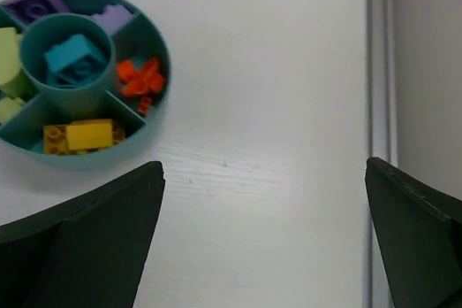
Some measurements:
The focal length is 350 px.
left or right for the yellow brick at (89, 135) -> left
